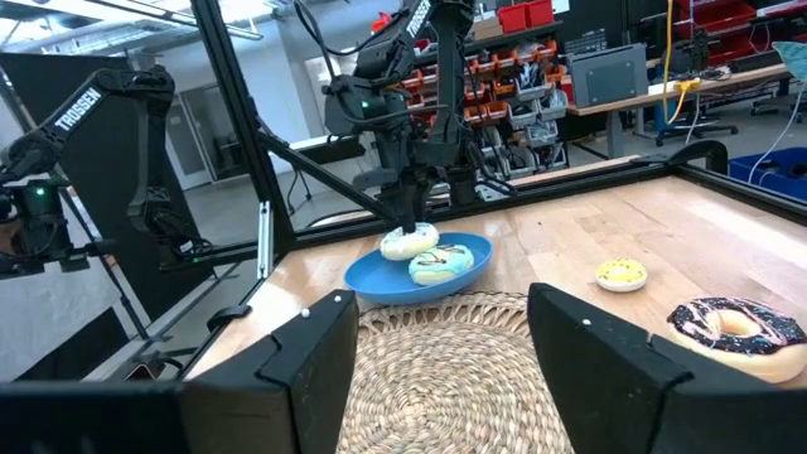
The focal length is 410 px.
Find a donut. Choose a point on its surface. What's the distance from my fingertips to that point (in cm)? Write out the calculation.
Where the fingertips would meet: at (445, 300), depth ≈ 10.9 cm
Donut: at (444, 262), depth ≈ 48.7 cm
Forward = object depth - fingertip depth = 48.7 - 10.9 = 37.8 cm
Right of the fingertips ≈ 3.5 cm
Down from the fingertips ≈ 1.9 cm
Distance = √(forward² + right² + down²) = √(37.8² + 3.5² + 1.9²) = 38.0 cm
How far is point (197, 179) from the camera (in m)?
4.36
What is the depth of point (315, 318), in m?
0.08
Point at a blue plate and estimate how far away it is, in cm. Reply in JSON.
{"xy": [376, 276], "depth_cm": 54.8}
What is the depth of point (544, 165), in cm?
231.0
